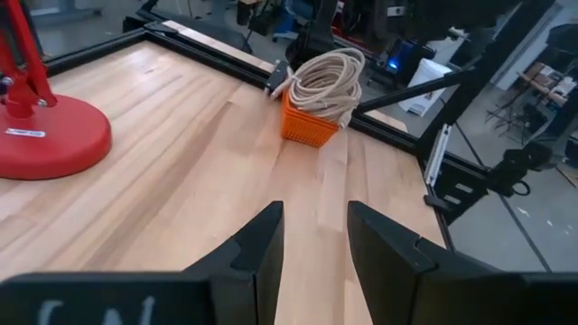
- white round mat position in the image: not in view
- pixel of the orange basket: <305, 128>
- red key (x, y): not in the image
